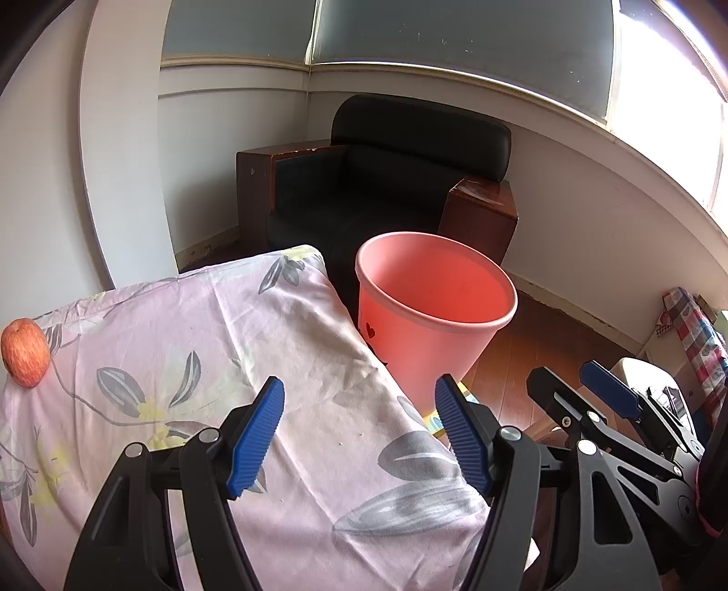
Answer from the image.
Looking at the spot at pixel [587, 335] and the tabletop @ [205, 354], what sits nearer the lens is the tabletop @ [205, 354].
Looking at the spot at pixel [393, 333] and the spot at pixel [167, 241], what sits nearer the lens is the spot at pixel [393, 333].
Looking at the spot at pixel [533, 223] and the spot at pixel [273, 277], what sits nearer the lens is the spot at pixel [273, 277].
Looking at the spot at pixel [312, 288] and the spot at pixel [464, 388], what sits nearer the lens is the spot at pixel [312, 288].
As the crow flies, the tabletop @ [205, 354] to the spot at pixel [312, 288] is 150 mm.
The actual distance between the spot at pixel [167, 241] and the spot at pixel [587, 335] is close to 1976 mm.
